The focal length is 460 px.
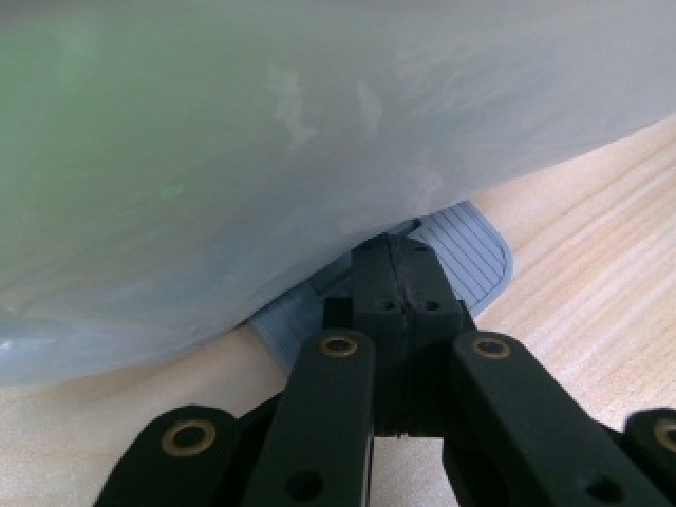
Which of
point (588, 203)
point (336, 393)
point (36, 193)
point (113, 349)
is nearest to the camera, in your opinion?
point (336, 393)

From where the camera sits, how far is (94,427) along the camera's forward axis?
4.04 inches

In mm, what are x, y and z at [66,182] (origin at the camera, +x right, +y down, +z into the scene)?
(-69, -18, 118)

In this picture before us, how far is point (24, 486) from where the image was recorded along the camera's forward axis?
0.314 feet

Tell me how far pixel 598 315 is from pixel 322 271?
87 millimetres

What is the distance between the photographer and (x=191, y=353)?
0.347 feet

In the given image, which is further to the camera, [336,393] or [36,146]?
[36,146]

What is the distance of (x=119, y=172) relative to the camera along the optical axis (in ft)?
0.391

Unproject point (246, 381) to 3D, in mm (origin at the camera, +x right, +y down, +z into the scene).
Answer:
(-22, 30, 109)

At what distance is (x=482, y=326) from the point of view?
111mm

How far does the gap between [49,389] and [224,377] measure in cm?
3.9

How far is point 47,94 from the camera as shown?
117 mm

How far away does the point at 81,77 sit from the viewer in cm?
11.7

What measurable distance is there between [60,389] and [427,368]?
84 mm

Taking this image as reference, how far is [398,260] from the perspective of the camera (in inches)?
3.80

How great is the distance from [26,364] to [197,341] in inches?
1.55
